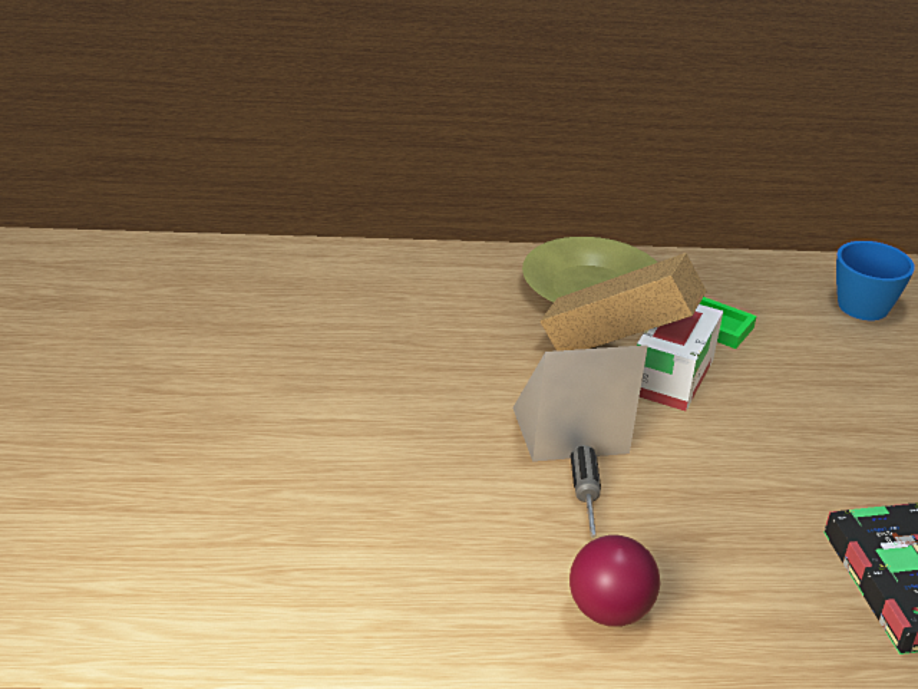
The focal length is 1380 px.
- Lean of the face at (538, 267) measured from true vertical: 62°
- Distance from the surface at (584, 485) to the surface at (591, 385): 83 mm
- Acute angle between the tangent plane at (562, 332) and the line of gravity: 0°
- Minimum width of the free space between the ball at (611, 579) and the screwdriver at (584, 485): 41 mm
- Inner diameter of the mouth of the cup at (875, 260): 69 mm
